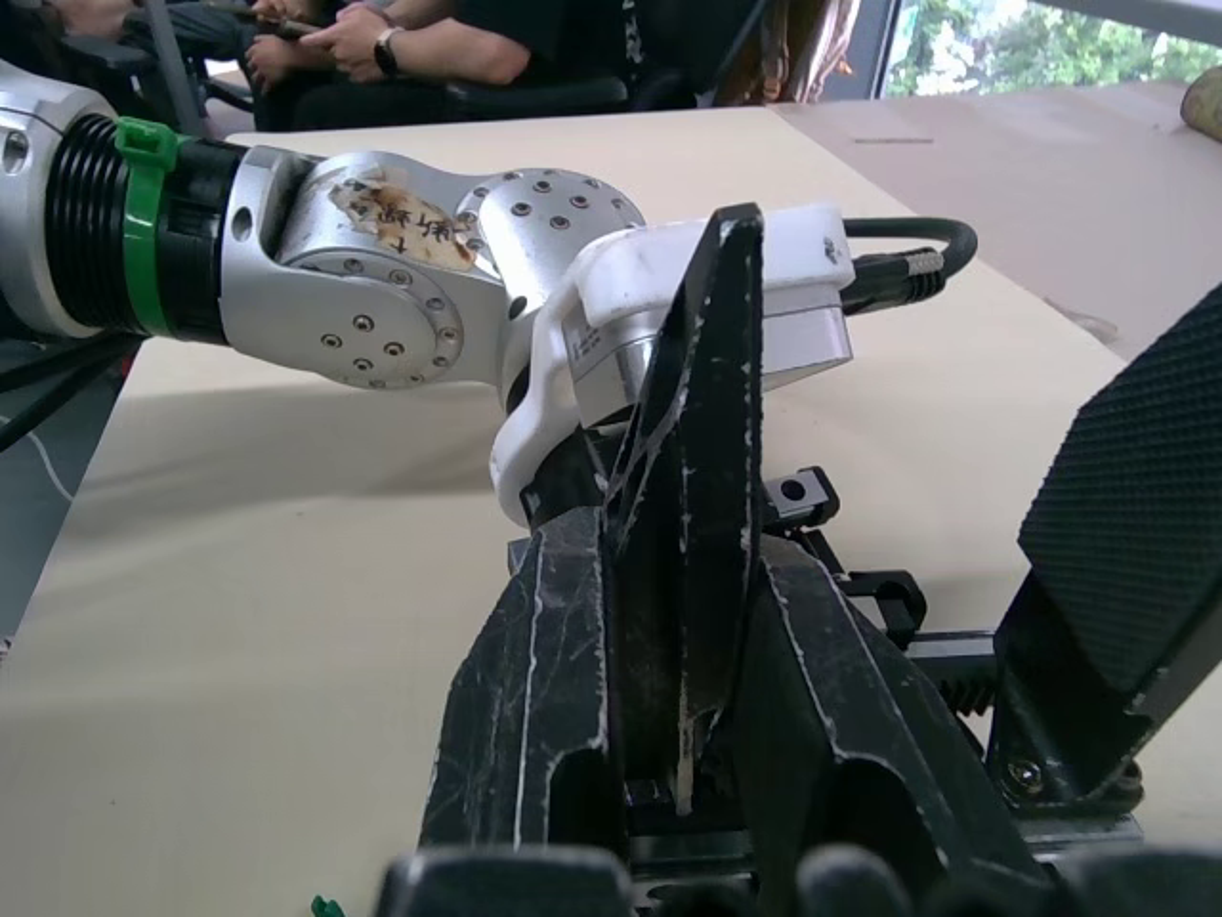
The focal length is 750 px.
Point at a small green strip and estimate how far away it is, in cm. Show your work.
Position in the image: (146, 144)
Endpoints: (135, 317), (151, 123)
Apparent size = sqrt((151 - 135)^2 + (317 - 123)^2) = 195 px
True size ≈ 4.9 cm
Depth = focal length * true size / apparent size = 750 * 4.9 / 195 = 18.8 cm
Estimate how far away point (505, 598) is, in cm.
7.2
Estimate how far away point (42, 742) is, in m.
0.171
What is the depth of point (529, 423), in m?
0.171
